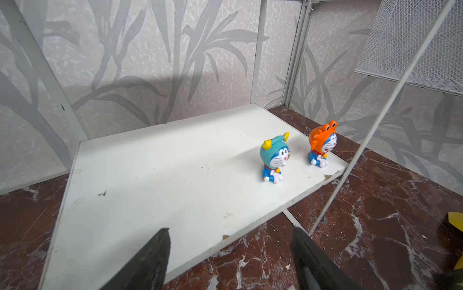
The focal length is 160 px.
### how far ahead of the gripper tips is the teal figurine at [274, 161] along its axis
7.1 cm

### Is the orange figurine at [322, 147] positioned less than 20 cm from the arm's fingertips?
yep

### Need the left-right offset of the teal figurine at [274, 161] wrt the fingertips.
4.4 cm to the right

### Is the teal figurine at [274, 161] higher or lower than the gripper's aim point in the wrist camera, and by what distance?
0.4 cm up

